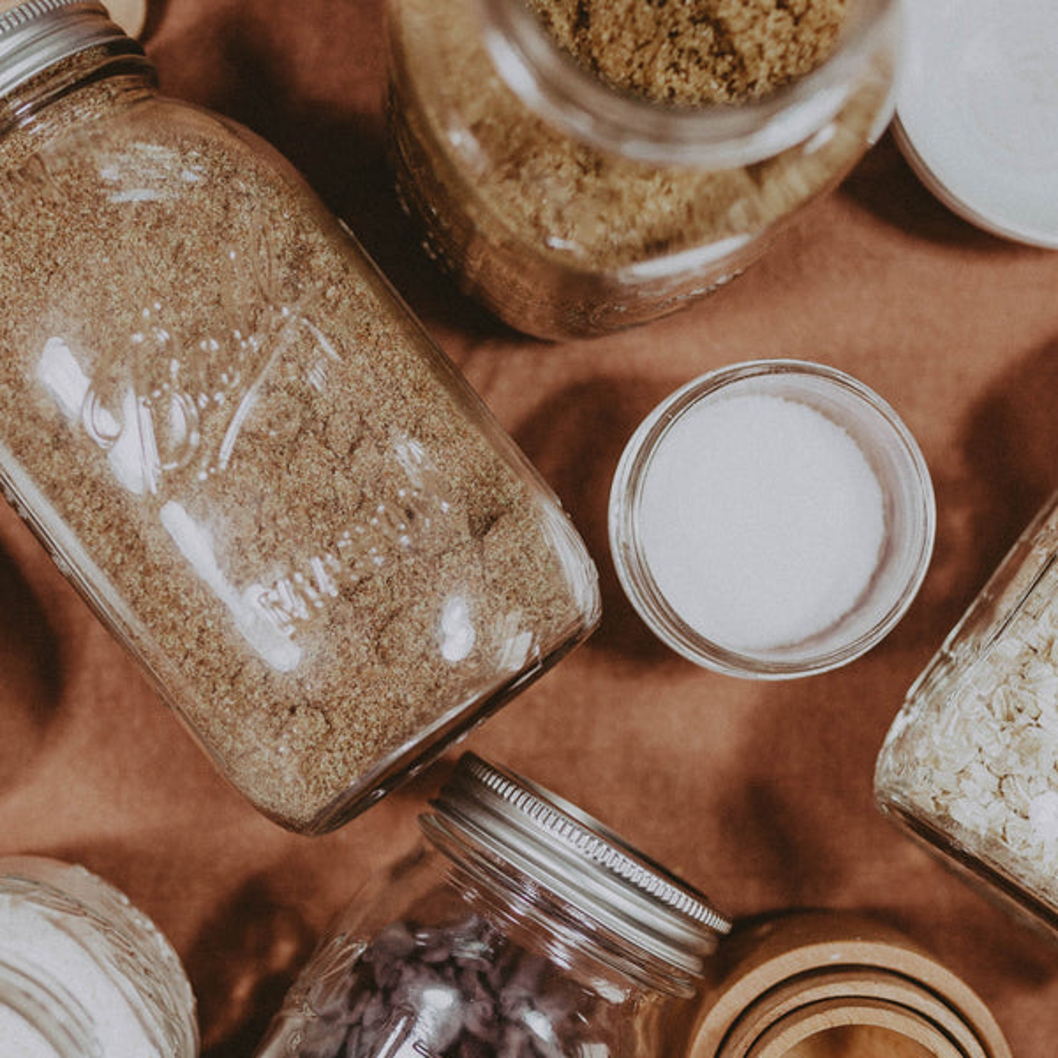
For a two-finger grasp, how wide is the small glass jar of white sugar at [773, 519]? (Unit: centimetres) 7.3 centimetres
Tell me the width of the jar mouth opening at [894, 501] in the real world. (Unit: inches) 2.8 inches
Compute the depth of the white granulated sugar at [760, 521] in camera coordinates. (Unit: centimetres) 38.2 centimetres
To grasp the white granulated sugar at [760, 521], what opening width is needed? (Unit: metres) 0.059 metres
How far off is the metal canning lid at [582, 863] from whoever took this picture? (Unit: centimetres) 34.5 centimetres
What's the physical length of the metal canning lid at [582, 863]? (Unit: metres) 0.065 metres
